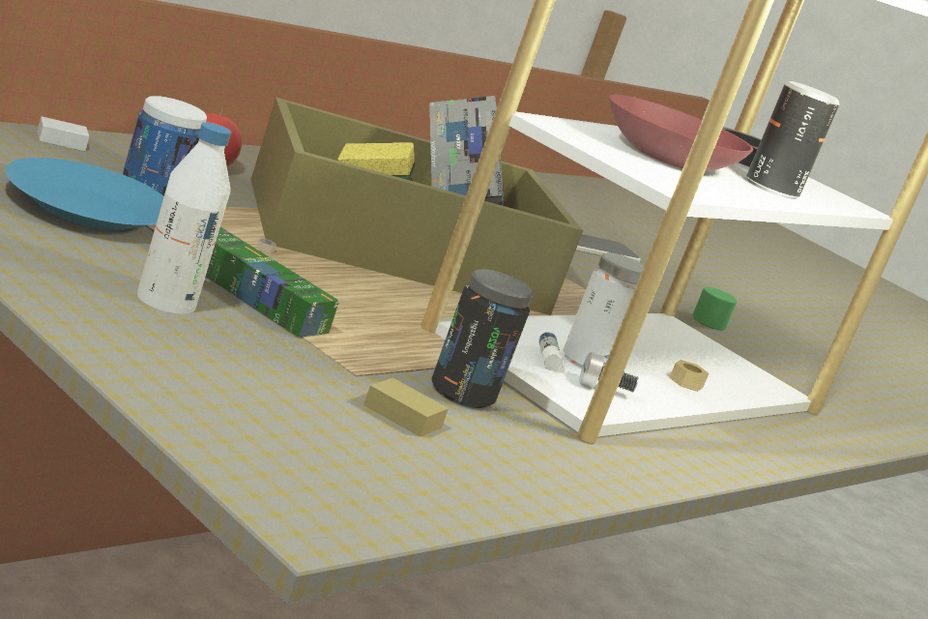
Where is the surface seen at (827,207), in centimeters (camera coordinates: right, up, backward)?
(42.7, 12.0, -170.6)

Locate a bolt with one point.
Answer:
[594, 369]

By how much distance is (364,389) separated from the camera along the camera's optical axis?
1448mm

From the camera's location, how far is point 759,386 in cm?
184.5

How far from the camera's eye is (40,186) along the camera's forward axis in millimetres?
1661

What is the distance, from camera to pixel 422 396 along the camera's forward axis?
142.4cm

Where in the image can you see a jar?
(482, 338)

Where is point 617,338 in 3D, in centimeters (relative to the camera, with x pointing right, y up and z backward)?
(15.6, -2.9, -148.2)

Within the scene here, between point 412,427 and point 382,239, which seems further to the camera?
point 382,239

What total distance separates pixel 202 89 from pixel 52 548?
2.640 ft

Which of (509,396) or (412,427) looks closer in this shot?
(412,427)

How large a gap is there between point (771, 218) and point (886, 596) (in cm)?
206.4

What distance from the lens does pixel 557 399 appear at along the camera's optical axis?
155.8 cm

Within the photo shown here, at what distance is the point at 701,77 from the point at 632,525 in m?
2.866

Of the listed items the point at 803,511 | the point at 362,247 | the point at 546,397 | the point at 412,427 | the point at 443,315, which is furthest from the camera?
the point at 803,511

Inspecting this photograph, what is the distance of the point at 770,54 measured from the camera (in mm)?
1894

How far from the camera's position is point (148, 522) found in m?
2.511

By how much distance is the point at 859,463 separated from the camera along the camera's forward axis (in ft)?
5.724

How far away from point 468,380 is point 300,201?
0.391 metres
